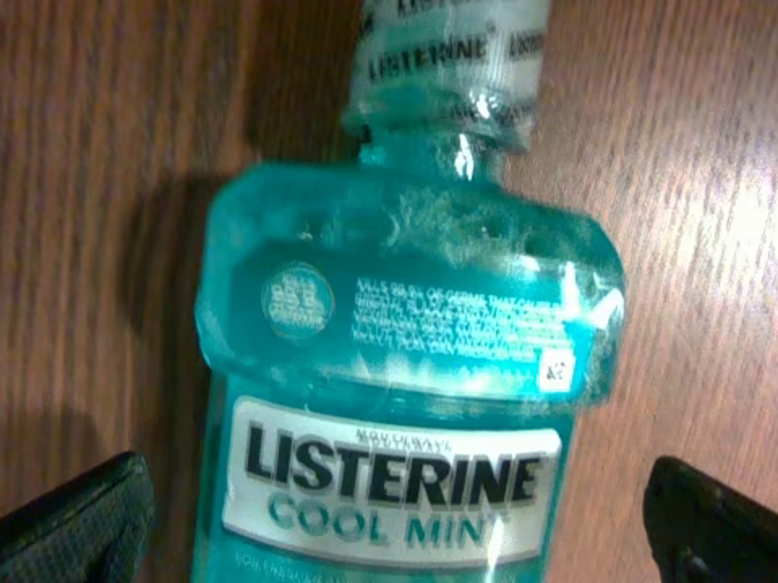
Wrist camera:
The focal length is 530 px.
jaws-to-bottle seen at (409, 305) translation: Right: 2 millimeters, then up: 37 millimeters, then back: 2 millimeters
